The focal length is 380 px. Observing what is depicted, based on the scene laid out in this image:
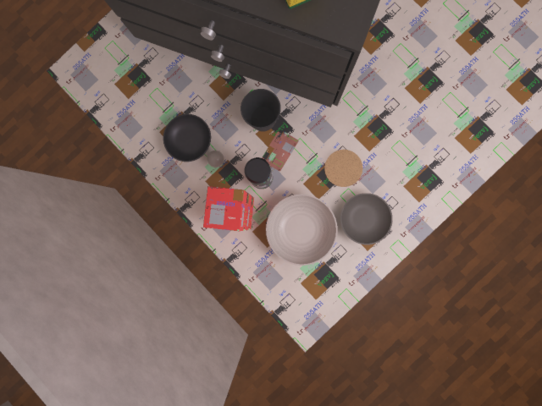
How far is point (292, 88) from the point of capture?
849mm

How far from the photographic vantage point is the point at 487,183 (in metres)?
1.74

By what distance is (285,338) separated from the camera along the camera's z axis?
5.713ft

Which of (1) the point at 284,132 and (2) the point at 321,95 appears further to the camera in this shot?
(1) the point at 284,132

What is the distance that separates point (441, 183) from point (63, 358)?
872mm

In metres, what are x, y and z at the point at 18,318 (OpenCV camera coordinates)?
(-0.472, 0.216, 0.706)

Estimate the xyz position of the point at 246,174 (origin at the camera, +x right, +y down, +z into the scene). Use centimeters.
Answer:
(-4.8, -5.7, 75.5)

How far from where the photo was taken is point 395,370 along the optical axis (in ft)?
5.62

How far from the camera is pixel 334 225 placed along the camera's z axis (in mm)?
841

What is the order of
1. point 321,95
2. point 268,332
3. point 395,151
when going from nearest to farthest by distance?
point 321,95, point 395,151, point 268,332

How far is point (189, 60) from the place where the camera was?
2.987 ft

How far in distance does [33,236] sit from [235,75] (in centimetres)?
64.4

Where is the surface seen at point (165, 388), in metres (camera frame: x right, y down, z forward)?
(-0.254, 0.448, 0.912)

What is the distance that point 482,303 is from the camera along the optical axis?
1.71 m

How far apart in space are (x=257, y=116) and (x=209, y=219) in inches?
12.97

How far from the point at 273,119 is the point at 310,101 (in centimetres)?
9.6

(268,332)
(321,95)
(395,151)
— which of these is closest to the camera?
(321,95)

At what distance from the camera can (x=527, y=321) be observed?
1.70m

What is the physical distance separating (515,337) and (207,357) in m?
1.39

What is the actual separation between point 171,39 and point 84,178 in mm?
1225

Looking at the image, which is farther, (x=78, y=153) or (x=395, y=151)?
(x=78, y=153)

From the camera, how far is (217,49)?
79.0 cm

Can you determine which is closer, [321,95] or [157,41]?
[321,95]
